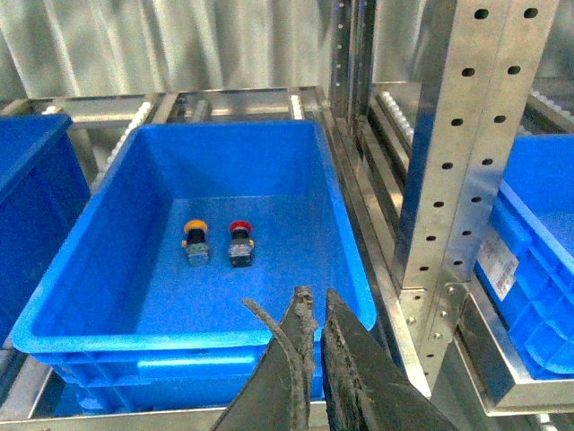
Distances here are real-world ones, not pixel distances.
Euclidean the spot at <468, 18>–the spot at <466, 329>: 408 millimeters
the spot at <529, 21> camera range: 298 millimeters
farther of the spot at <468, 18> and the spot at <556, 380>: the spot at <556, 380>
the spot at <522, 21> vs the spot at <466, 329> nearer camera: the spot at <522, 21>
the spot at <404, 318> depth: 512 millimeters
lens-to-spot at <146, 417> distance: 391 millimeters
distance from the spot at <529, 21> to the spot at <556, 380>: 383 millimeters
